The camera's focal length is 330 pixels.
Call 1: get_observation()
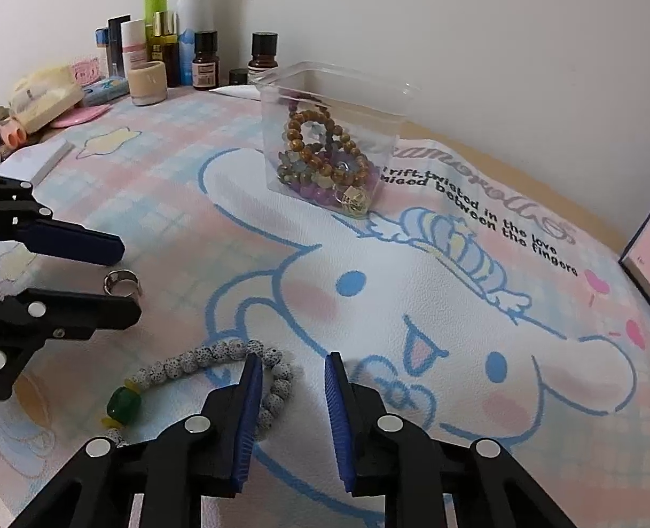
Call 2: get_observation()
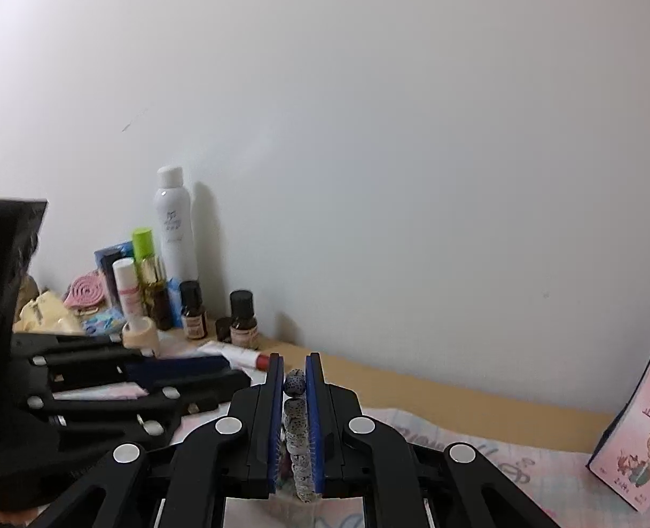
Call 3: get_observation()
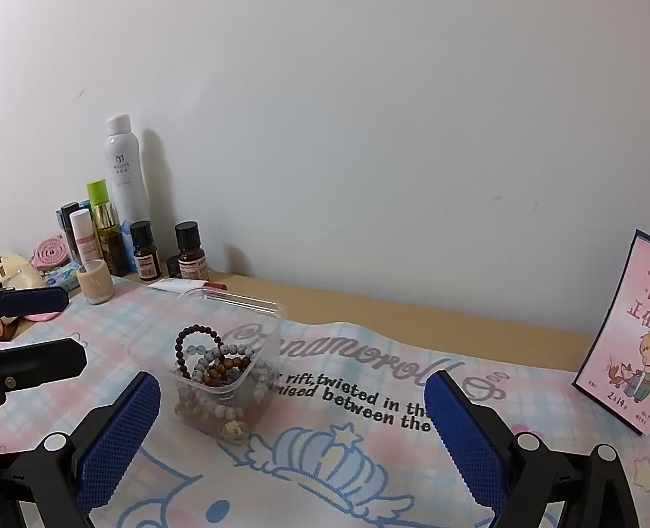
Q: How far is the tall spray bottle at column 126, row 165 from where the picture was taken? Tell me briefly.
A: Close to 38.1 centimetres.
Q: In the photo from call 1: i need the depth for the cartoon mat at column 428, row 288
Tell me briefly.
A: Its depth is about 16.9 centimetres.
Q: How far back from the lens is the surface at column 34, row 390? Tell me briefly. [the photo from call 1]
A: Close to 9.4 centimetres.
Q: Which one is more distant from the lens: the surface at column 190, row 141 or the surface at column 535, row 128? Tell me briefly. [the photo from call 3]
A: The surface at column 190, row 141 is further away.
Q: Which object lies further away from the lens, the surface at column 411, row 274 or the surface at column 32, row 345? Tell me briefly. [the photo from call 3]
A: That would be the surface at column 411, row 274.
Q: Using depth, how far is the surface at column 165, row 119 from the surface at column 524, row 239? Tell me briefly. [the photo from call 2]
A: Close to 50.1 centimetres.
